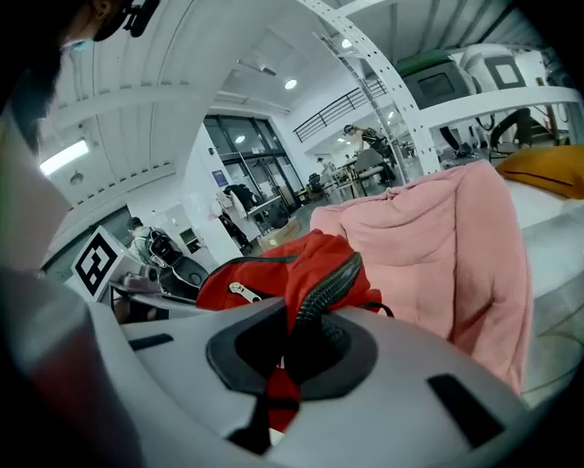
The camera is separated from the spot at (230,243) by 2.51 meters.
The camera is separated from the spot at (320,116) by 4.57 meters.
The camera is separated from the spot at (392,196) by 0.34 meters.
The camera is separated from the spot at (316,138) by 5.17 meters.
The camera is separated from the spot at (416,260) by 0.30 meters.
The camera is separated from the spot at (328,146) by 5.24 meters.
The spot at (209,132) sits 3.35 meters from the camera.
